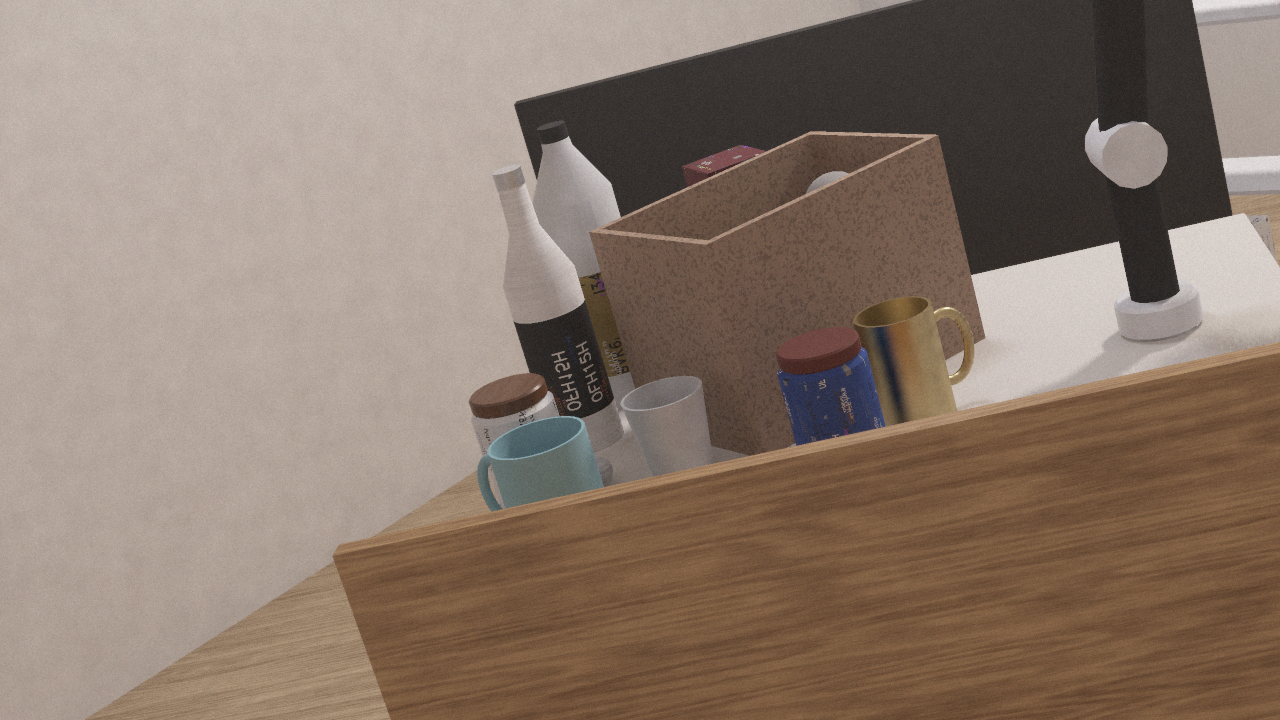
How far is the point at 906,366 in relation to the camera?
1827mm

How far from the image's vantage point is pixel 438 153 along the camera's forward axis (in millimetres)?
4762

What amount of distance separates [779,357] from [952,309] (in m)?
0.205

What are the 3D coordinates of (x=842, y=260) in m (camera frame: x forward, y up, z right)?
(1.926, 0.096, 0.196)

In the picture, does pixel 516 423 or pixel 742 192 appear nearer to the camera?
pixel 516 423

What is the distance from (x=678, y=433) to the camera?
6.058 feet

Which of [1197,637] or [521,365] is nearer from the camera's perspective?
[1197,637]

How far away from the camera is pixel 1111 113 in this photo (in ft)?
6.086

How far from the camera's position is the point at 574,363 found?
201.5 centimetres

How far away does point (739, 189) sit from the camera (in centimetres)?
208.5

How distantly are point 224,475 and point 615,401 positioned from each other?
2387mm

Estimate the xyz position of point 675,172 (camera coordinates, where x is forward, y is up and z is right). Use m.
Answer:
(2.451, 0.231, 0.044)

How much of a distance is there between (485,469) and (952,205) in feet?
1.789

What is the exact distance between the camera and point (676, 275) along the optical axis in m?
1.896

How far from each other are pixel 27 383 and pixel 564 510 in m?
2.793

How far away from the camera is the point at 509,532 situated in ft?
4.871

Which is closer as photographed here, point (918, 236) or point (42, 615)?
point (918, 236)
